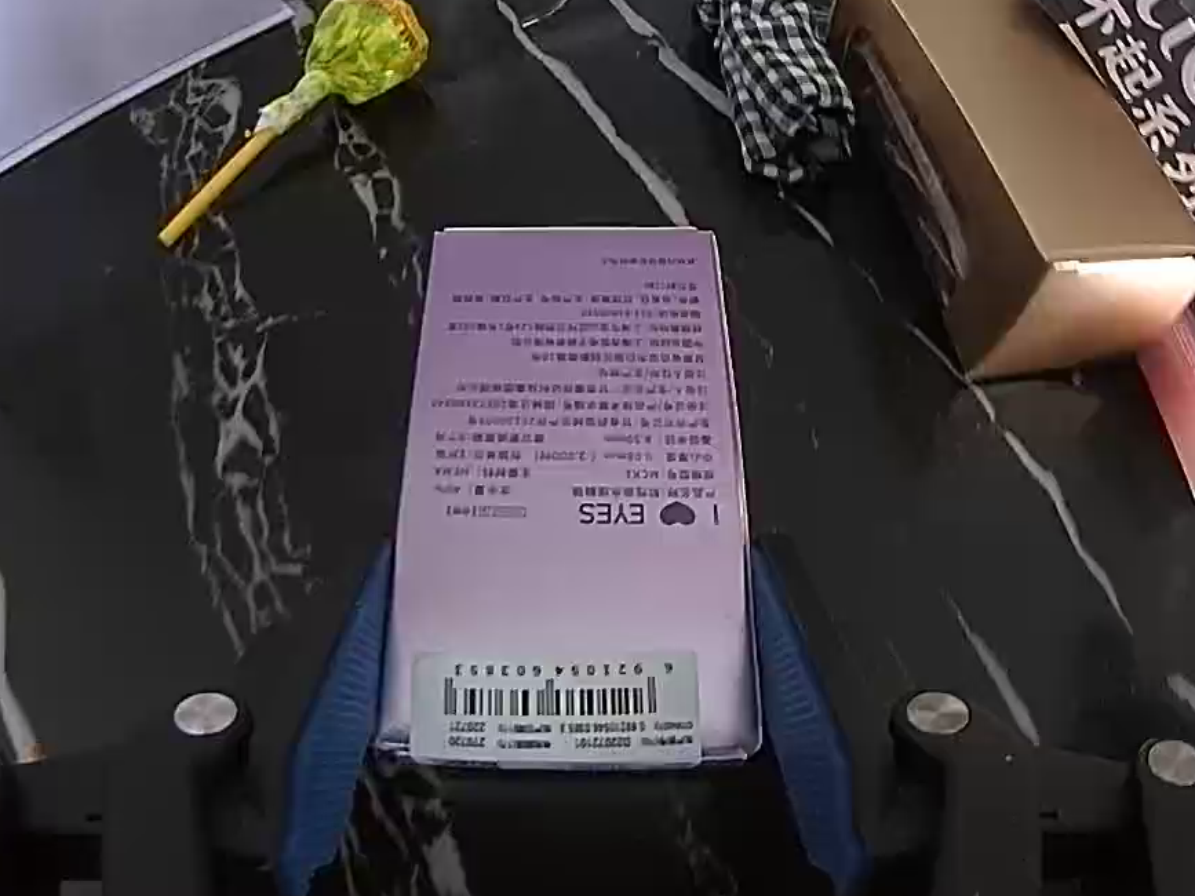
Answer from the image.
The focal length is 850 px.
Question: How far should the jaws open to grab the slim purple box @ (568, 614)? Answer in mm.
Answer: 49 millimeters

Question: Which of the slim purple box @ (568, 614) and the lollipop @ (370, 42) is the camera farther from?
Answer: the lollipop

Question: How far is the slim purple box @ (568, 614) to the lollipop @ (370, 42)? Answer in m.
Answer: 0.132 meters

